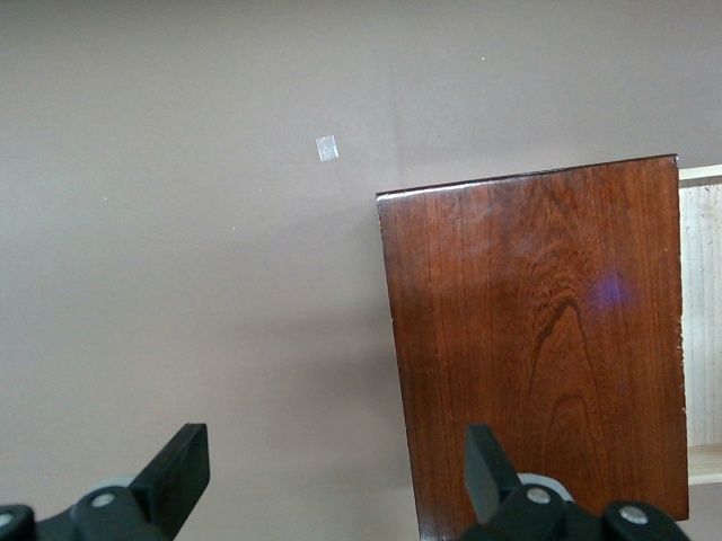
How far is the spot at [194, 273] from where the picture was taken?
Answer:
I'd estimate 0.605 meters.
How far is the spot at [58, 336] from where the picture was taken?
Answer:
I'd estimate 0.627 meters.
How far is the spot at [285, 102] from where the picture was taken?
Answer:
I'd estimate 0.567 meters.
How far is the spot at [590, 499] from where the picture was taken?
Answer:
I'd estimate 0.411 meters.
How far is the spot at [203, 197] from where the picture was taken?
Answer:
I'd estimate 0.589 meters.
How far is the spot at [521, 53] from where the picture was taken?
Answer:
I'd estimate 0.549 meters.
